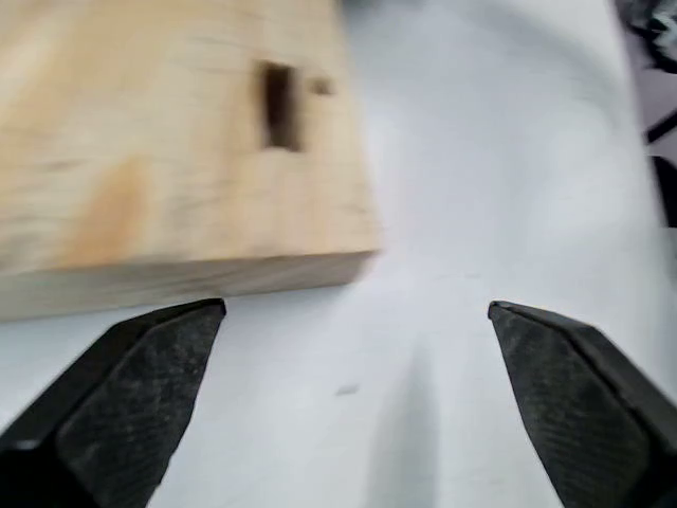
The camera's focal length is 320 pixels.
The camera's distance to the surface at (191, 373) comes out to 8 cm.
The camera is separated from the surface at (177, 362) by 7 cm.
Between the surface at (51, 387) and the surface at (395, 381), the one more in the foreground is the surface at (51, 387).
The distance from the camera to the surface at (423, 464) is 11 cm.
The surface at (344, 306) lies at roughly 12 cm from the camera.
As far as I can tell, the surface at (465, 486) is 11 cm from the camera.
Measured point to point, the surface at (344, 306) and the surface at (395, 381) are 3 cm apart.
